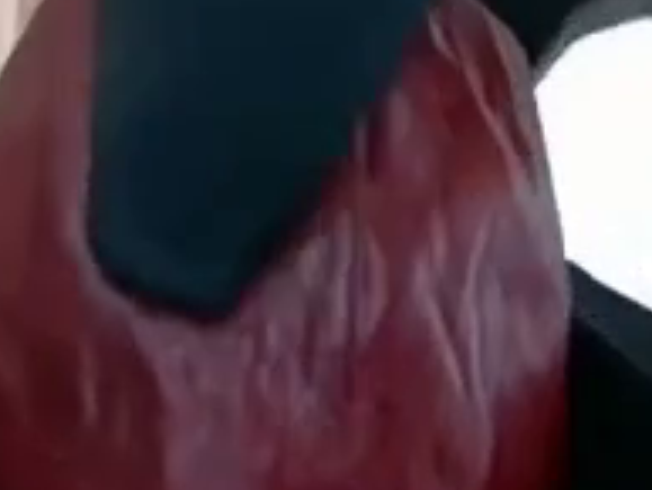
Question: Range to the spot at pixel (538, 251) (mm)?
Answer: It's 91 millimetres away.

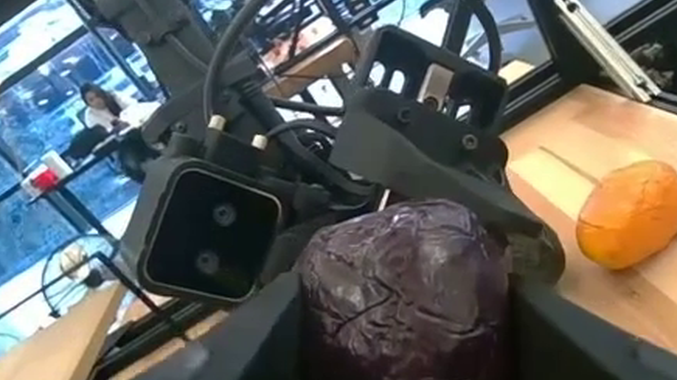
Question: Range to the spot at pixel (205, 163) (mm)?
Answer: It's 184 millimetres away.

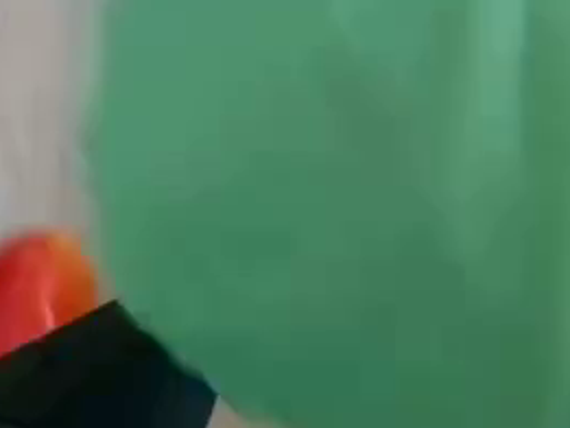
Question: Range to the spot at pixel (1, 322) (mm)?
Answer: It's 252 millimetres away.

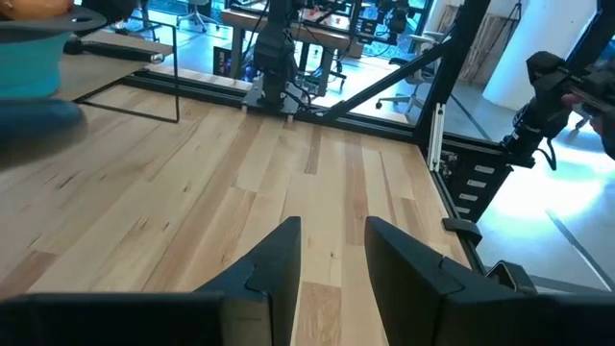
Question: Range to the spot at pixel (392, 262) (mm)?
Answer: It's 80 millimetres away.

